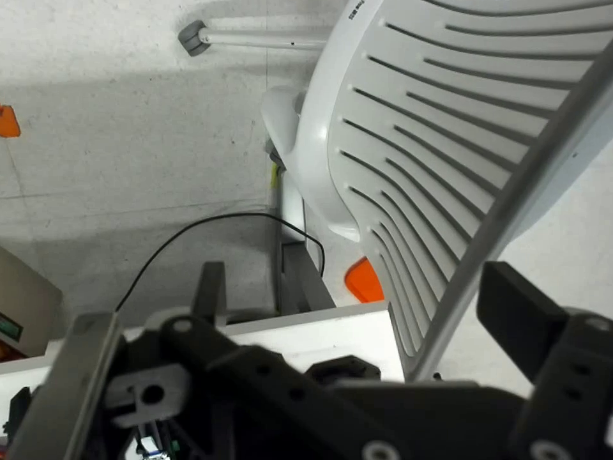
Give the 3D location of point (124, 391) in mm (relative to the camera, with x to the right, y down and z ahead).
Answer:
(-39, 34, 97)

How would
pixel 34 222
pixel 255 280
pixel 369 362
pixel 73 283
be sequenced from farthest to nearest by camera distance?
pixel 255 280, pixel 73 283, pixel 34 222, pixel 369 362

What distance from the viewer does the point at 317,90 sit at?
0.571 m

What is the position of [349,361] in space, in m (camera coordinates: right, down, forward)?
(0.066, 0.205, 0.738)

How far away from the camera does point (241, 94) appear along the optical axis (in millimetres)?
1113

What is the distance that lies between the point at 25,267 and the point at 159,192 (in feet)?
1.319

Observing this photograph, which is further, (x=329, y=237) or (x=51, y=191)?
(x=329, y=237)

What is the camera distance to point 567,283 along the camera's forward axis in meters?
1.774

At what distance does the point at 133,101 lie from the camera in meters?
1.052

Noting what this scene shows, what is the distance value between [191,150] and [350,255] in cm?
59.4

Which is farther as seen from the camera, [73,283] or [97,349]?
[73,283]

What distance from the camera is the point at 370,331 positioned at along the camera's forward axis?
2.393 feet

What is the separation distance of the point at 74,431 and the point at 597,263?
1.994m

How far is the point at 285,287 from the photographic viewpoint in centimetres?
132.3

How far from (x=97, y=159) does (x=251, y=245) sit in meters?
0.471

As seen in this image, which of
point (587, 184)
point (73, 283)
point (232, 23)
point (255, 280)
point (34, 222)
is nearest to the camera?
point (232, 23)

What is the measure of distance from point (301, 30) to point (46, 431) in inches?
43.96

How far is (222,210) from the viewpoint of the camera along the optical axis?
1.252 m

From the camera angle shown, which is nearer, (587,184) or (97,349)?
(97,349)

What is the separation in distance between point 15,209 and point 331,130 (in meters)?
0.910

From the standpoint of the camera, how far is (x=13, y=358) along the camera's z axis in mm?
1064

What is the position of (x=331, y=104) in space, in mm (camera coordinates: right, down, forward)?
(30, -152, 570)

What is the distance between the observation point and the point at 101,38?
3.192ft
